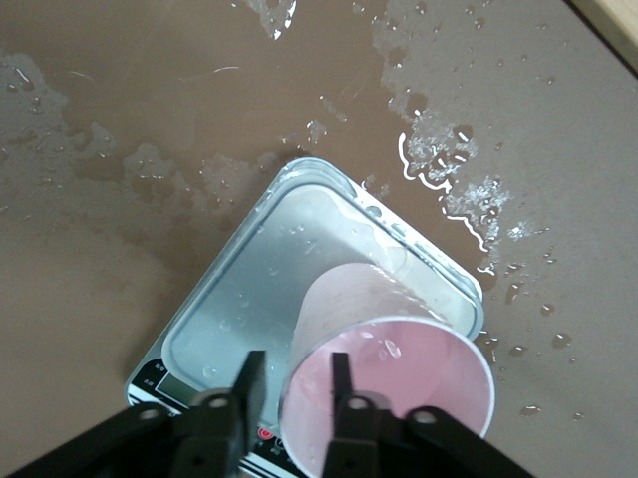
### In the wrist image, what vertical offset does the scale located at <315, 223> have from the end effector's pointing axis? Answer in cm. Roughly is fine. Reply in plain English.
The up/down offset of the scale located at <315, 223> from the tool axis, in the tool frame, is 7 centimetres up.

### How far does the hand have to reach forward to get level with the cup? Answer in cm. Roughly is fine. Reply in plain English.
Along the gripper's pointing direction, the cup lies ahead of the fingertips by 3 centimetres.

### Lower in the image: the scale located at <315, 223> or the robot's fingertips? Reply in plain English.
The robot's fingertips are lower in the image.

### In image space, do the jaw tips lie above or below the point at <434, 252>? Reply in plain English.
The jaw tips appear below the point at <434, 252> in the picture.

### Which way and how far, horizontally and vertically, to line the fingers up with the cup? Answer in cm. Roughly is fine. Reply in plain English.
Lining the jaws up with the cup requires a translation of 5 centimetres right and 0 centimetres up.

